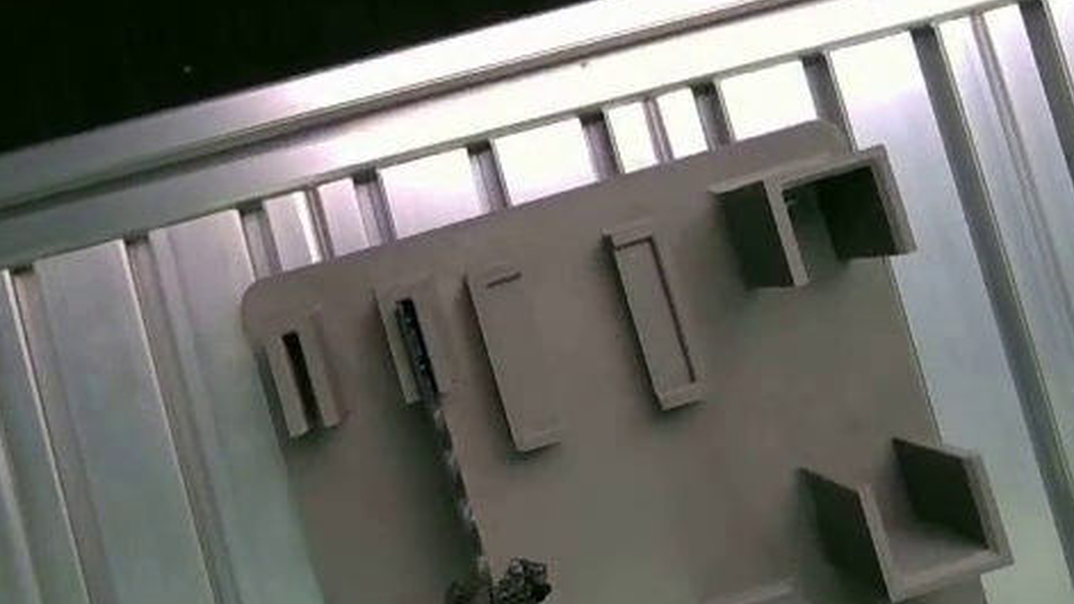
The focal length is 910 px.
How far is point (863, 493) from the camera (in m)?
0.256
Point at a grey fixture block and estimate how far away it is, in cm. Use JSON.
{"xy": [917, 529], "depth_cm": 27.9}
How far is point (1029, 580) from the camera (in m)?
0.299
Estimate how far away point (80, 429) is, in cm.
29.8
